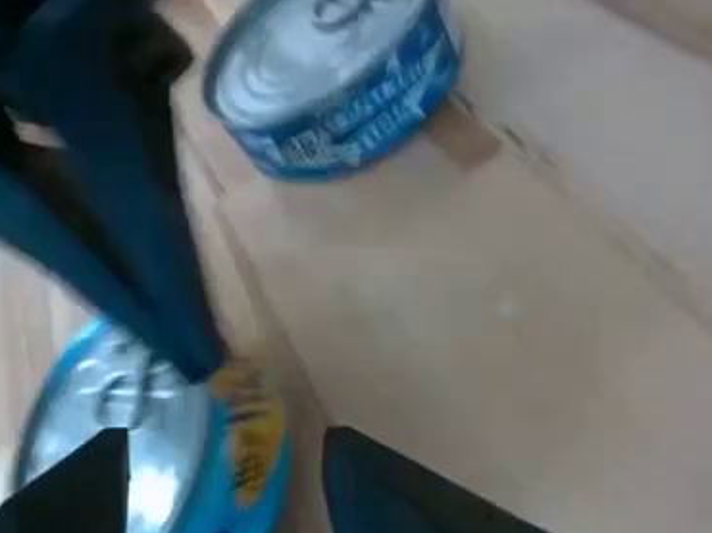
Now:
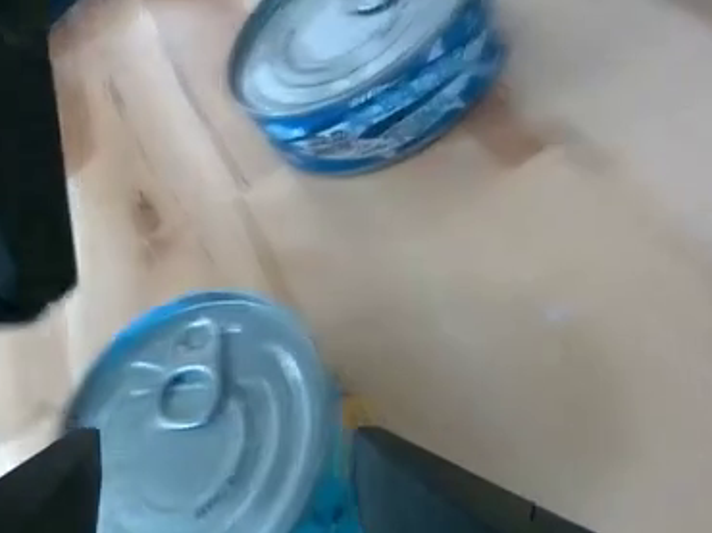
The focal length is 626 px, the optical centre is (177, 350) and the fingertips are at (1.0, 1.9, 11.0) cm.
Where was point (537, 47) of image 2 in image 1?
[490, 60]
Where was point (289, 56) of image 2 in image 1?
[260, 70]
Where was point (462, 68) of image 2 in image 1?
[418, 78]
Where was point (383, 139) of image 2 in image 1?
[348, 146]
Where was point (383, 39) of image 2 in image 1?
[345, 52]
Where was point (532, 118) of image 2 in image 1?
[487, 124]
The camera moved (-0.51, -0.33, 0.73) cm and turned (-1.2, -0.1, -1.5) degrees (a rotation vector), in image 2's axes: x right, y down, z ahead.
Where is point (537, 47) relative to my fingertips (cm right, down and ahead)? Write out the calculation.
Match in image 1: (490, 60)
Lens distortion: small
Without the rotation = (490, 60) rotated by (1.2, 0.1, 1.5) degrees = (502, 52)
Parallax in x = 502 - 537 = -35 px
Pixels from centre = 502 - 177 = 325 px
Depth = (focal length × move right - pixels from centre × move ahead) / parallax = (626 × (-0.51) - 325 × 0.73) / (-35) = (-319.26 - 237.25) / (-35) = -556.51 / (-35) = 15.9 cm
Right of the camera ≈ 9.3 cm
Down from the camera ≈ -7.8 cm
From the fingertips = (right, down, depth) - fingertips = (9.3, -7.8, 15.9) - (1.0, 1.9, 11.0) = (8.3, -9.7, 4.9) cm
Between the fingers? no
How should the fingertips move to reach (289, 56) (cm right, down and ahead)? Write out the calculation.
Match in image 1: (260, 70)
Lens distortion: small
Without the rotation = (260, 70) rotated by (1.2, 0.1, 1.5) degrees = (269, 56)
Parallax in x = 269 - 289 = -20 px
Pixels from centre = 269 - 177 = 92 px
Depth = (focal length × move right - pixels from centre × move ahead) / parallax = (626 × (-0.51) - 92 × 0.73) / (-20) = (-319.26 - 67.16) / (-20) = -386.42 / (-20) = 19.3 cm
Right of the camera = (x - centre x) × depth / focal length = (289 - 177) × 19.3 / 626 = 3.5 cm
Down from the camera = (y - centre y) × depth / focal length = (56 - 350) × 19.3 / 626 = -9.1 cm
From the fingertips = (right, down, depth) - fingertips = (3.5, -9.1, 19.3) - (1.0, 1.9, 11.0) = (2.5, -11.0, 8.3) cm
Between the fingers? no
